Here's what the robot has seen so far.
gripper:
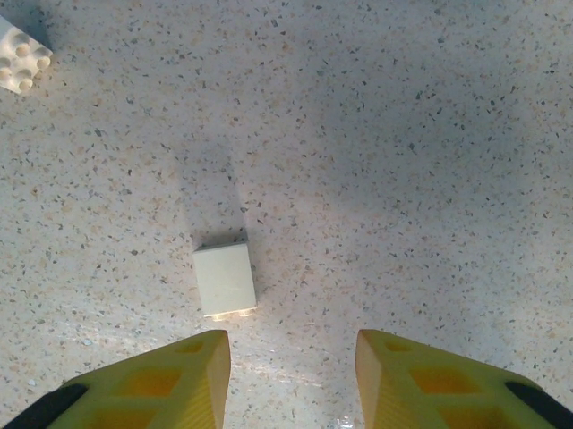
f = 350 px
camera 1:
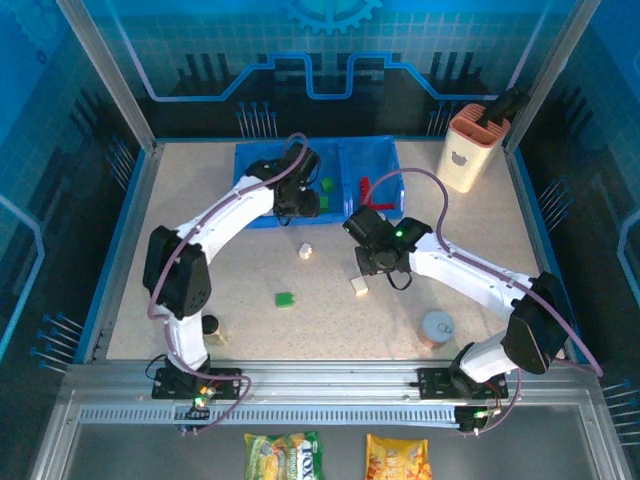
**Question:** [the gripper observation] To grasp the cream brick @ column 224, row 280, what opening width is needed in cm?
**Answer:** approximately 3.1 centimeters

